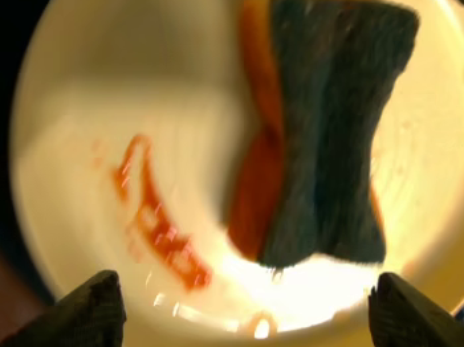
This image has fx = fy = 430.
Q1. Splitting the photo down the middle, which half would be safe to throw away if the sponge is needed, left or right?
A1. Left

Q2. Would cropping away the left half of the photo leave the sponge in it?
A2. Yes

Q3. Which image direction, right or left, takes a centred tool toward the yellow plate near x=130, y=74?
A3. Left

